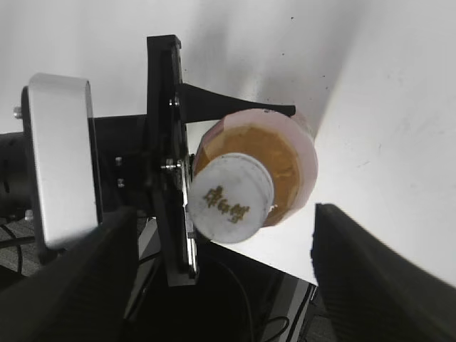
I need to move sideways to line up with the cap at 229,198, and the move is 1 millimeter to the right.
The up/down move of the end effector in its own frame that lines it up with the cap at 229,198 is 15 millimeters up.
Looking through the camera, the cap at 229,198 is about 112 millimeters away.
